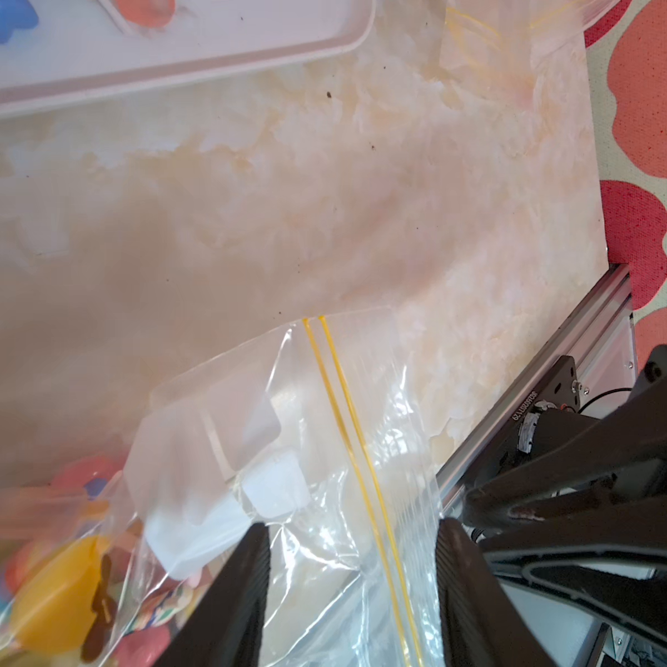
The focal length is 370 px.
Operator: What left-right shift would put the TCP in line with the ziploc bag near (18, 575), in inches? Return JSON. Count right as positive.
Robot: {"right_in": -3.6}
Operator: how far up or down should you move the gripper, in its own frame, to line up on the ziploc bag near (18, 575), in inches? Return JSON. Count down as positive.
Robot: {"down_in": 0.7}
